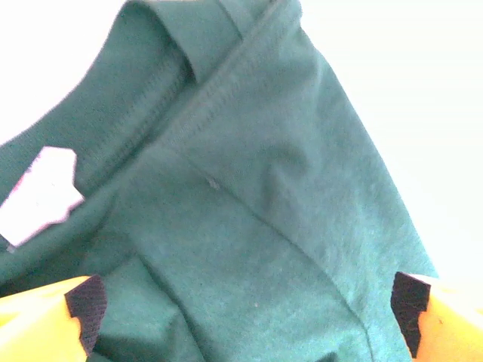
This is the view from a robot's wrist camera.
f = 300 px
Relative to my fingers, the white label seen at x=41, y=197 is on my left.
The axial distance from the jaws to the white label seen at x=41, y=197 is 0.02 m.
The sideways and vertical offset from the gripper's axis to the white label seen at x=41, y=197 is 0.07 m left and 0.02 m up.
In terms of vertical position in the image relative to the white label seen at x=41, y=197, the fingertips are further down.
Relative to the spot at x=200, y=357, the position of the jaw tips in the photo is higher.
